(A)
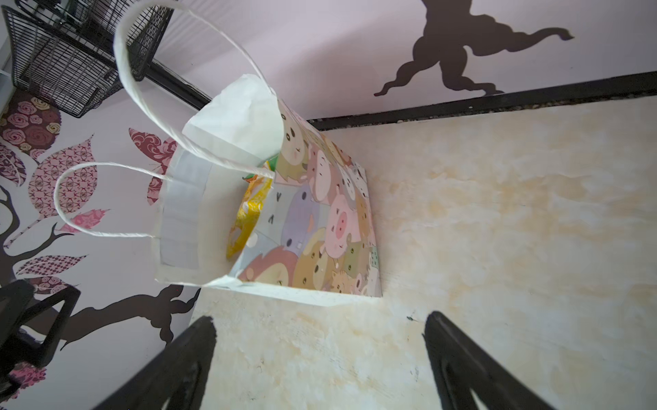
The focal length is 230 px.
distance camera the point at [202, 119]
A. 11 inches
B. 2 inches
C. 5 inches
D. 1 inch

A

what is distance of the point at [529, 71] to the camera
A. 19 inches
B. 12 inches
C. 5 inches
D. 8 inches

B

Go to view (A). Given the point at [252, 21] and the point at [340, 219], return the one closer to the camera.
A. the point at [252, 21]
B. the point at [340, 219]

B

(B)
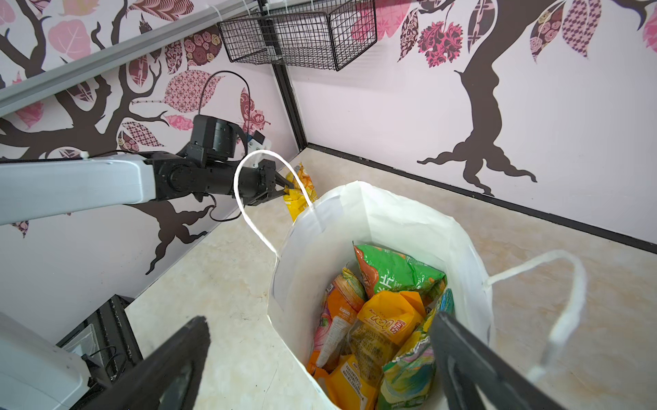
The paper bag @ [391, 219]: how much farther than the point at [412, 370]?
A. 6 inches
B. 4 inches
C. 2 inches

B

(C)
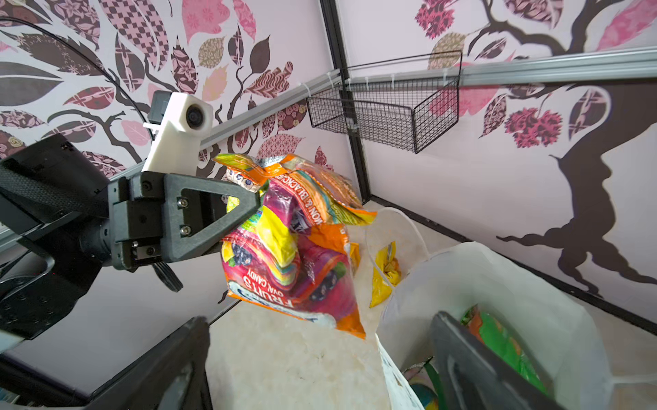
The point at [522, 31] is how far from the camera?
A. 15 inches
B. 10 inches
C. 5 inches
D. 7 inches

A

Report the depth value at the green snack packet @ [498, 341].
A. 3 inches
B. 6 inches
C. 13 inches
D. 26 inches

C

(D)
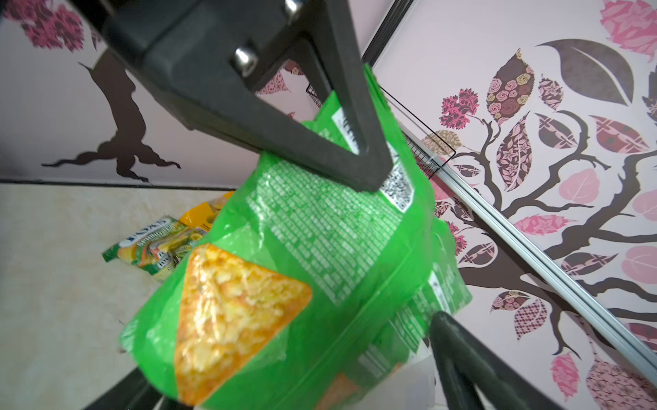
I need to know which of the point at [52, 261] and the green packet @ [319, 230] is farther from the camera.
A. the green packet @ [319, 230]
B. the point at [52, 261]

B

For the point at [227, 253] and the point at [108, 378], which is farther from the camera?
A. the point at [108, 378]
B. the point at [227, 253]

A

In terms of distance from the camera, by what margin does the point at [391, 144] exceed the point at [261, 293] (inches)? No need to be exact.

1 inch

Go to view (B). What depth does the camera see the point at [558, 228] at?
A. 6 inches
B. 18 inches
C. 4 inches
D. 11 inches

B

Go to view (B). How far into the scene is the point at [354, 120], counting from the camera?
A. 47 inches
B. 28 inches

B

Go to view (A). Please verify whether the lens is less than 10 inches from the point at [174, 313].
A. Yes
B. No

B

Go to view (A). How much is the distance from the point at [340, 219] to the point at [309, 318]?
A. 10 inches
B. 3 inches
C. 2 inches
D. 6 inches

A

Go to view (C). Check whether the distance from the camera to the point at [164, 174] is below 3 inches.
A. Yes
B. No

B

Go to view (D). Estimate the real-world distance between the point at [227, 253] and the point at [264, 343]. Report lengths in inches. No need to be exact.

1 inch

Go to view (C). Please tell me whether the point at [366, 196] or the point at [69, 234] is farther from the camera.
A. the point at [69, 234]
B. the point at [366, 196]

B

